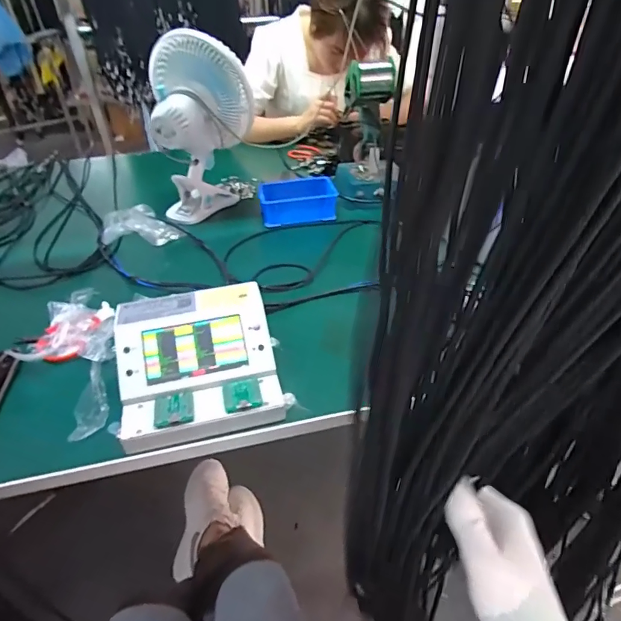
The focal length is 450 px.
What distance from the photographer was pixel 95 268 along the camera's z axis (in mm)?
747

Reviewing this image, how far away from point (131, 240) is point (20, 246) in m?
0.195

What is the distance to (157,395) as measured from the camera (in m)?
0.492

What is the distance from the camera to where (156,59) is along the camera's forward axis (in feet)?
2.682

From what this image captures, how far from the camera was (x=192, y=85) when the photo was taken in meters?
0.813

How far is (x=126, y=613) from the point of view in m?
0.591

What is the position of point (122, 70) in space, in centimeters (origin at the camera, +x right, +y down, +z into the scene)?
(-63.2, -80.7, 150.5)

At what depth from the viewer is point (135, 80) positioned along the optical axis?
1539 millimetres

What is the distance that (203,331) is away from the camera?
0.516m

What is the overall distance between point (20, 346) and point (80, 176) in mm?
598

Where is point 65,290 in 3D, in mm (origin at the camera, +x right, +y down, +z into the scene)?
(-386, -31, 705)

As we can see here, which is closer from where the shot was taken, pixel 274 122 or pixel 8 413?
pixel 8 413

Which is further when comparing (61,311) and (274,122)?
(274,122)

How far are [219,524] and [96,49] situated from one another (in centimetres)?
152.2

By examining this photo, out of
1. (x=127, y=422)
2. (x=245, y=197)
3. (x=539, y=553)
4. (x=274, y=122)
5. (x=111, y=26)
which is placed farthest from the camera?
(x=111, y=26)

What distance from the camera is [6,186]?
3.240 ft

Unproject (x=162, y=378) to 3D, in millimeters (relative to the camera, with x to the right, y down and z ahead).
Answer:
(-165, 76, 498)

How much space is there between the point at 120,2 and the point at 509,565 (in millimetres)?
1680

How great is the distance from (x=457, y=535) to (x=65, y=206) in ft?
3.142

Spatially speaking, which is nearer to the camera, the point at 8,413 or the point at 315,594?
the point at 8,413

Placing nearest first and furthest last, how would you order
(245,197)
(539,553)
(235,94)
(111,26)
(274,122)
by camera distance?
(539,553), (235,94), (245,197), (274,122), (111,26)

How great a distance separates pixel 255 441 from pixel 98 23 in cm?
148.7

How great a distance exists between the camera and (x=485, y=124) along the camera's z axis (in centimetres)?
68.7
